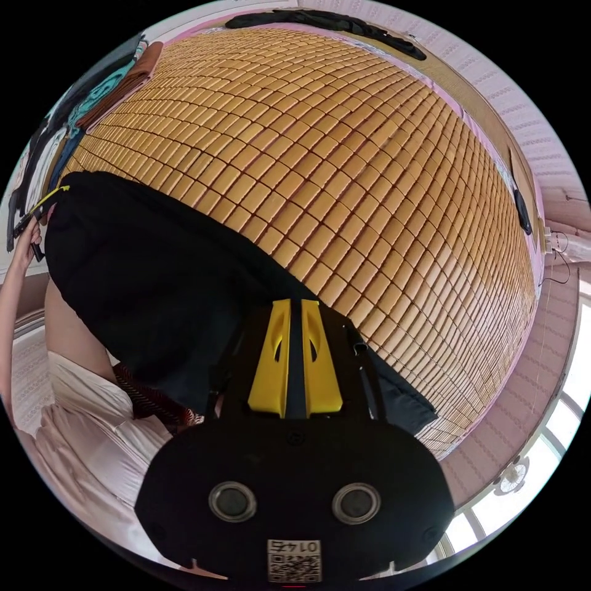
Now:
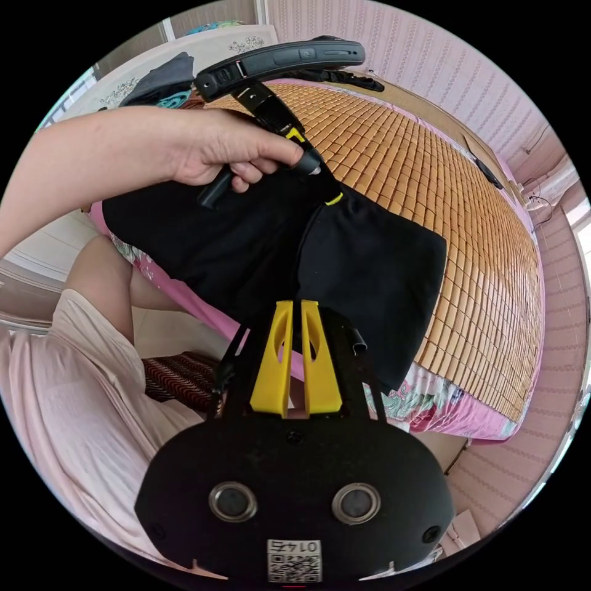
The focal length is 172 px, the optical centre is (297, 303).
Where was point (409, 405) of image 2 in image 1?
hidden
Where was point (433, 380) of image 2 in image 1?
hidden
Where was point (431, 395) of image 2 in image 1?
hidden
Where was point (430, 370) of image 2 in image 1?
hidden
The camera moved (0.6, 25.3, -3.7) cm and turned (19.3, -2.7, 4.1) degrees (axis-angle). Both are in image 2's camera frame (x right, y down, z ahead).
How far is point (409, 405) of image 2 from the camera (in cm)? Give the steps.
Match in image 1: hidden, so can't triangulate
Estimated depth: about 19.6 cm
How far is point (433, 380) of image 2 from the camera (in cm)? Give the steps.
Match in image 1: hidden, so can't triangulate
Estimated depth: about 19.1 cm
